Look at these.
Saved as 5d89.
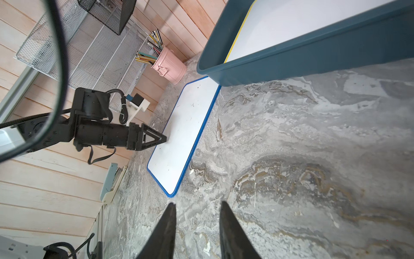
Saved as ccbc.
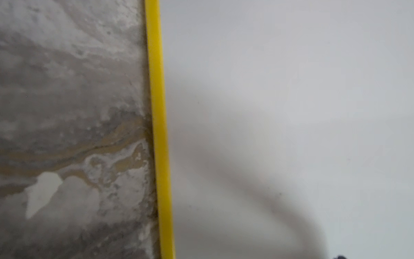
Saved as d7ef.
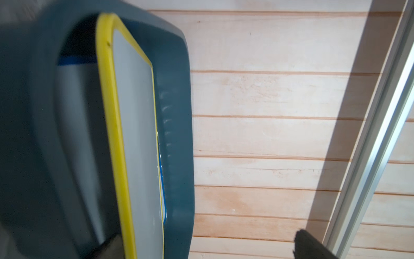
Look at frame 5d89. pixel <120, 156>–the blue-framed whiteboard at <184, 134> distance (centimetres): 46.7
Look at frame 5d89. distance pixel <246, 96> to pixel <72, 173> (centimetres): 74.8
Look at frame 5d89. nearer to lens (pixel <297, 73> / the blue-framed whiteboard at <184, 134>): pixel <297, 73>
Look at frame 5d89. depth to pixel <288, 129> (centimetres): 18.1
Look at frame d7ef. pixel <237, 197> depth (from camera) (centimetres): 35.2
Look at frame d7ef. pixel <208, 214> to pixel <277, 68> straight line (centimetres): 29.7
